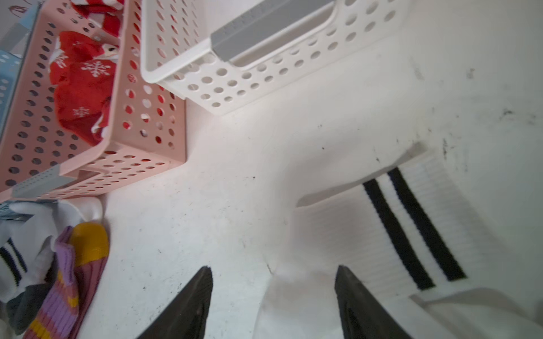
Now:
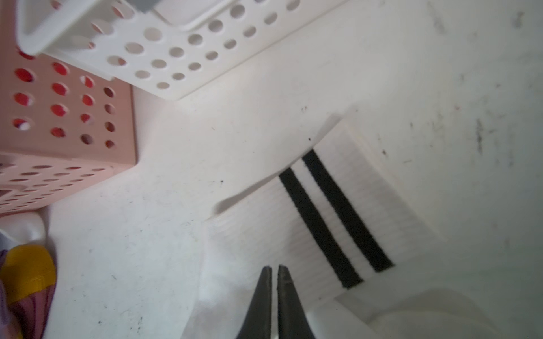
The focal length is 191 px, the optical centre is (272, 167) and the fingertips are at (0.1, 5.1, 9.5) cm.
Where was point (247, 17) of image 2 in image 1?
[283, 63]
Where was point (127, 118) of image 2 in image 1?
[181, 127]
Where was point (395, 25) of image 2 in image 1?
[388, 71]
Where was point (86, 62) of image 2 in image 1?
[174, 88]
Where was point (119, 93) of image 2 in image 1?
[178, 108]
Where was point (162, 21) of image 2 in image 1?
[230, 64]
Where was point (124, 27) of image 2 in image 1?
[206, 67]
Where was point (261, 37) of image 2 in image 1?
[290, 74]
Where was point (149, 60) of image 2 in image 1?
[213, 87]
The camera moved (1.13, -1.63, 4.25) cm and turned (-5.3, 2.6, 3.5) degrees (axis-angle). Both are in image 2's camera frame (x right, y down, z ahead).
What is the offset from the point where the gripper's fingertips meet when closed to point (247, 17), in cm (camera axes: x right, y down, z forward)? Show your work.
In image 1: (283, 63)
Lens distortion: small
Without the rotation = (283, 63) rotated by (5.3, -2.6, -3.5) degrees = (267, 39)
Disparity in y = 39 - 17 = 22 px
Pixels from centre = 39 - 167 = -128 px
Depth = (focal length · move down - pixels from centre · move ahead) / disparity = (191 · (-1.63) - (-128) · 4.25) / 22 = (-311.33 - (-544)) / 22 = 232.67 / 22 = 10.6 cm
Right of the camera ≈ -1.4 cm
Down from the camera ≈ -7.8 cm
Offset = (right, down, depth) - fingertips = (-1.4, -7.8, 10.6) - (0.1, 5.1, 9.5) = (-1.5, -12.9, 1.1) cm
Between the fingers? no
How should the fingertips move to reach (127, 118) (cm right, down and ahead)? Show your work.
In image 1: (181, 127)
Lens distortion: small
Without the rotation = (181, 127) rotated by (5.3, -2.6, -3.5) degrees = (165, 113)
Disparity in x = 165 - 127 = 38 px
Pixels from centre = 165 - 272 = -107 px
Depth = (focal length · move right - pixels from centre · move ahead) / disparity = (191 · 1.13 - (-107) · 4.25) / 38 = (215.83 - (-454.75)) / 38 = 670.58 / 38 = 17.6 cm
Right of the camera ≈ -13.4 cm
Down from the camera ≈ -4.3 cm
Offset = (right, down, depth) - fingertips = (-13.4, -4.3, 17.6) - (0.1, 5.1, 9.5) = (-13.5, -9.4, 8.1) cm
Between the fingers? no
